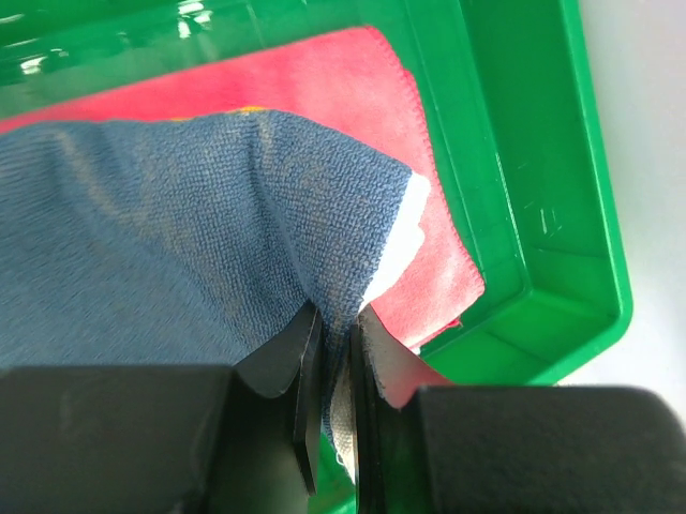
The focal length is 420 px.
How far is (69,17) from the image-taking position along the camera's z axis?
160 mm

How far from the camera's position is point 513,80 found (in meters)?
0.230

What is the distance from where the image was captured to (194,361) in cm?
15.0

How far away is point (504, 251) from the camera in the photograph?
0.889 feet

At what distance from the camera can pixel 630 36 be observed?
0.627ft

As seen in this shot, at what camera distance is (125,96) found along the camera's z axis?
0.562 feet

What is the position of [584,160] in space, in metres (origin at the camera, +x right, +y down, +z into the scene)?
(0.124, -0.050, 0.215)

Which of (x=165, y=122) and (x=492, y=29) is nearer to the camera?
(x=165, y=122)

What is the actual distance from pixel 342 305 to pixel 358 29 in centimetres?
15.2

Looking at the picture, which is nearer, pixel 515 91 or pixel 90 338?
pixel 90 338

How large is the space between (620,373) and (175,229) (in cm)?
31.4

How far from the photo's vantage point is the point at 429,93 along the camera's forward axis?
236mm

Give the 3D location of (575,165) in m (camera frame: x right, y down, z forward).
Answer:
(0.122, -0.048, 0.221)

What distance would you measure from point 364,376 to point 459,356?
0.183 metres

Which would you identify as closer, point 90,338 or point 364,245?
point 364,245

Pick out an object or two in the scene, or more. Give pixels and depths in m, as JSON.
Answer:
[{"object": "white strip", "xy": [402, 230], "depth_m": 0.123}, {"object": "dark blue towel", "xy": [161, 246], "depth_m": 0.146}, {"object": "pink-red towel", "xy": [322, 75], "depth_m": 0.186}]

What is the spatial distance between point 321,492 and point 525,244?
19.0 centimetres

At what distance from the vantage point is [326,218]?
11.7cm
